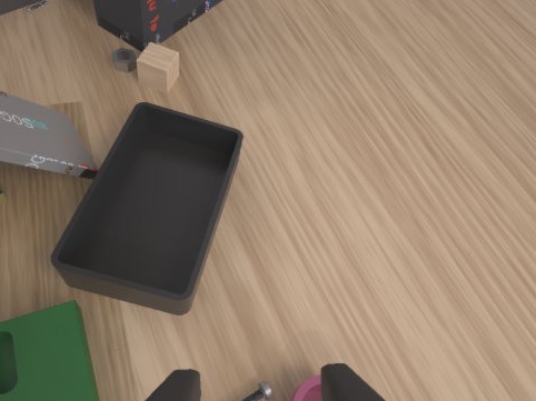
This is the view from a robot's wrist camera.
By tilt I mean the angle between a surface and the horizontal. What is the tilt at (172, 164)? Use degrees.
0°.
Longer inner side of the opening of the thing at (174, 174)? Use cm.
13.3 centimetres.
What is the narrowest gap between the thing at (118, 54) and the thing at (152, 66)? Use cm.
1.0 centimetres.
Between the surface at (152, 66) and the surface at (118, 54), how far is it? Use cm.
4.9 centimetres.
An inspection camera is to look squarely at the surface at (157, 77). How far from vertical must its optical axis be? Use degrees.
90°.
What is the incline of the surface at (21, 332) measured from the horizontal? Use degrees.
0°.
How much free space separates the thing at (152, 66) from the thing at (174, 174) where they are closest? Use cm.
4.5 centimetres.
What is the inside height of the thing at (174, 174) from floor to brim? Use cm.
2.8 centimetres.
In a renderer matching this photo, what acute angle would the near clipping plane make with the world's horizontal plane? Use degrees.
34°.
